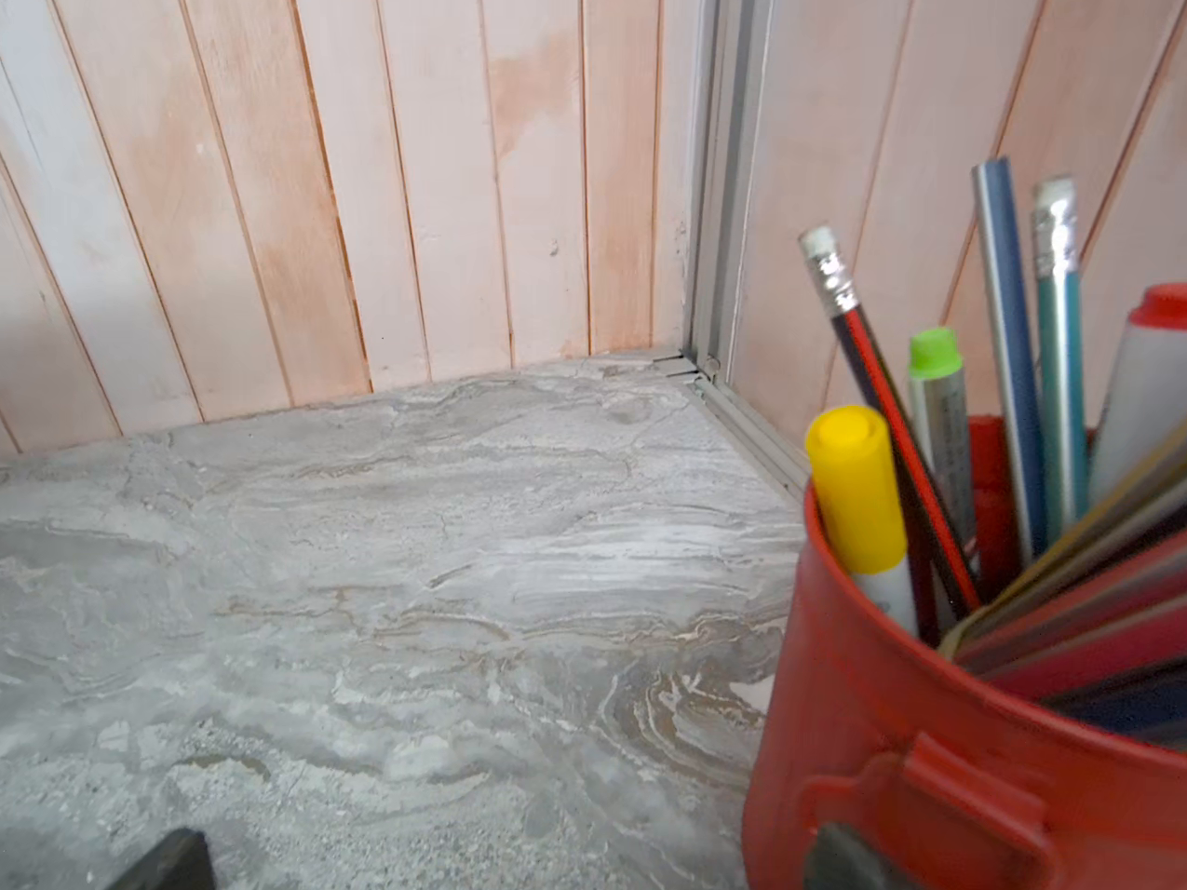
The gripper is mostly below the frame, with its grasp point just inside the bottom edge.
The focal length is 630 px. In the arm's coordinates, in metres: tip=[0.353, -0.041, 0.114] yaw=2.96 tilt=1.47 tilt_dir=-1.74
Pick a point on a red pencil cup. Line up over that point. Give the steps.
Red pencil cup: pixel (1011, 829)
Going straight down, the gripper lands: below the image
Offset right in the image ≈ 0.077 m
Offset up in the image ≈ 0.005 m
Image right, in the arm's axes = (cos(yaw), sin(yaw)) = (cos(2.96), sin(2.96)) = (-0.984, 0.181)
Image up, in the arm's axes = (-sin(yaw), cos(yaw)) = (-0.181, -0.984)
Move = offset right × image right + offset up × image up = 0.077 × (-0.984, 0.181) + 0.005 × (-0.181, -0.984) = (-0.077, 0.009) m
New position = tip + move = (0.353, -0.041) + (-0.077, 0.009) = (0.276, -0.032) m
Distance to move = √((-0.077)² + 0.009²) = 0.078 m
Lined up before moving (within 0.02 m)? 0.078 ≥ 0.02, so no
